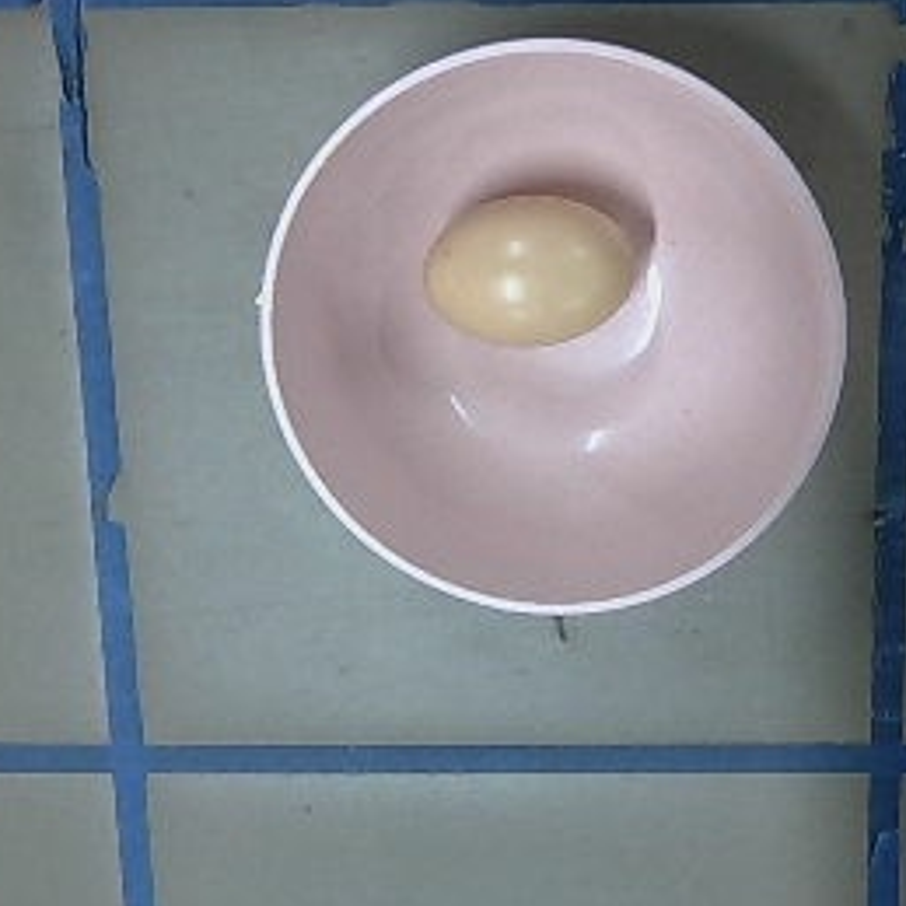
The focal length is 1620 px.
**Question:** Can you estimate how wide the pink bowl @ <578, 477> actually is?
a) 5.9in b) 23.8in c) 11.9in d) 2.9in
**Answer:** a

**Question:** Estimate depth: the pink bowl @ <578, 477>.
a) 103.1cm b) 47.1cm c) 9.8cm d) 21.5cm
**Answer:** b

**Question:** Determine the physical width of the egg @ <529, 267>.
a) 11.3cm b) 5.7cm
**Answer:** b

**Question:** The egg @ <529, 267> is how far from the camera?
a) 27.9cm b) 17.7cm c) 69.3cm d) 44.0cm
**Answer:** d

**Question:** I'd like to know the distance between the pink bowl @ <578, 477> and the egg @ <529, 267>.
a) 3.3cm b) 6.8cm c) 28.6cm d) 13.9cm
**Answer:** b

